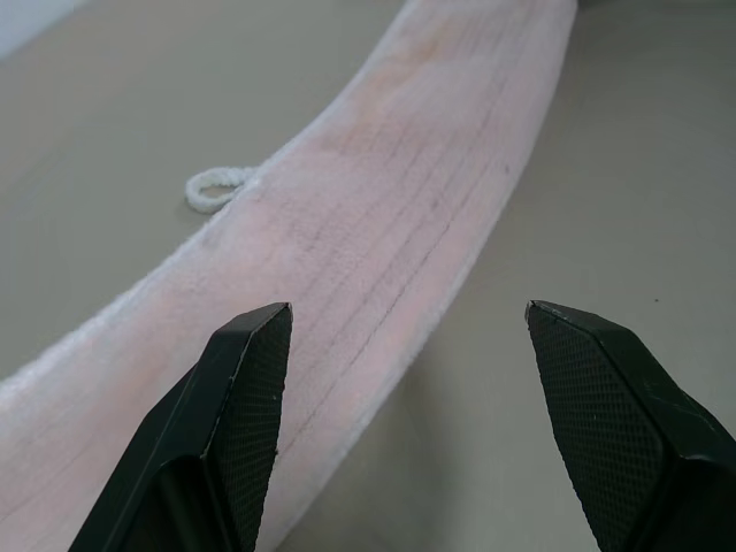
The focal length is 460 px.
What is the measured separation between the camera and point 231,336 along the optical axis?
3.09 inches

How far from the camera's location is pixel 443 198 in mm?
188

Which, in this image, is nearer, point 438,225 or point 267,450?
point 267,450

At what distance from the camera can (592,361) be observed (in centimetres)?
7.6

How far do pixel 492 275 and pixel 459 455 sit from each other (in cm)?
6.6

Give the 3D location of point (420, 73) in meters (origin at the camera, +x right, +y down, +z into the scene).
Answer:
(0.029, -0.115, 0.253)

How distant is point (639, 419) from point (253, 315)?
7.0cm

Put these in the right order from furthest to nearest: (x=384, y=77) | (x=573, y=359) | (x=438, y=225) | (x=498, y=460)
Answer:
1. (x=384, y=77)
2. (x=438, y=225)
3. (x=498, y=460)
4. (x=573, y=359)

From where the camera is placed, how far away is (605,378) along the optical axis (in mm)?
72

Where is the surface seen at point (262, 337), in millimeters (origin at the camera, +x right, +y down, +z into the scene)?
(-19, 11, 83)

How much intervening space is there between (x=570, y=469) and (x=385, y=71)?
0.789 ft

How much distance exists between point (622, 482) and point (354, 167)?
17.2 centimetres

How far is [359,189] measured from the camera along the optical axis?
19.9cm

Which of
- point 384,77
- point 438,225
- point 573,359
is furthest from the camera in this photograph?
point 384,77

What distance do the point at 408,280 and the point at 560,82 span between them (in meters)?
0.143

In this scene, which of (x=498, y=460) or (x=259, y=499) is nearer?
(x=259, y=499)

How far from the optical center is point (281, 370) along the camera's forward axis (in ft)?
0.318

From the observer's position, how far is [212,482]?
60 mm

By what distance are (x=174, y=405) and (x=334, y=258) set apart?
4.45 inches

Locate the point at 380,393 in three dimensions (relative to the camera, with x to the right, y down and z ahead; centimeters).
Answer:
(0.4, 3.8, 14.8)

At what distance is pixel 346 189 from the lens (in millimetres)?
202

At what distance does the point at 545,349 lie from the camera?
3.83 inches

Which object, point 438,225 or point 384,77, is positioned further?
point 384,77
